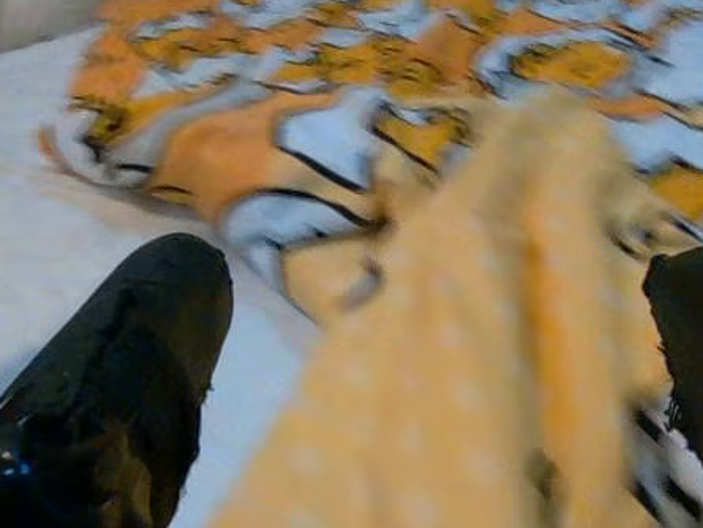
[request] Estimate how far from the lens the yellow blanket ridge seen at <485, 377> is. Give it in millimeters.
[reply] 236 millimeters
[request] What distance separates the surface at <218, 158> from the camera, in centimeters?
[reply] 40 centimeters
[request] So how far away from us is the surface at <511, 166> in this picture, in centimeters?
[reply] 33 centimeters
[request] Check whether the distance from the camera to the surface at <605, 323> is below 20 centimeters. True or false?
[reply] False
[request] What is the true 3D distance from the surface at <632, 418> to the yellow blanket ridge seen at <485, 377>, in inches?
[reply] 2 inches
